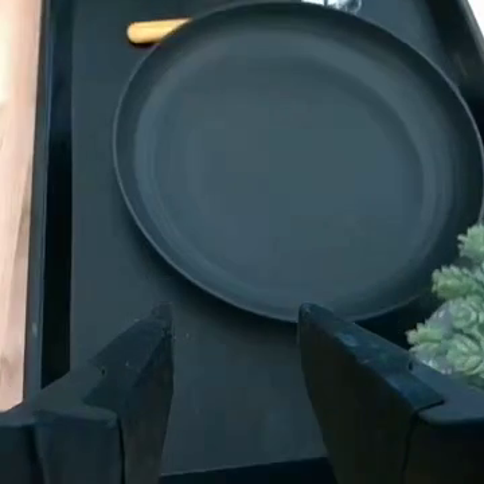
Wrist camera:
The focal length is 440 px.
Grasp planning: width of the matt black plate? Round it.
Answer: Around 25 cm
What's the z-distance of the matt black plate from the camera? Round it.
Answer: Around 32 cm
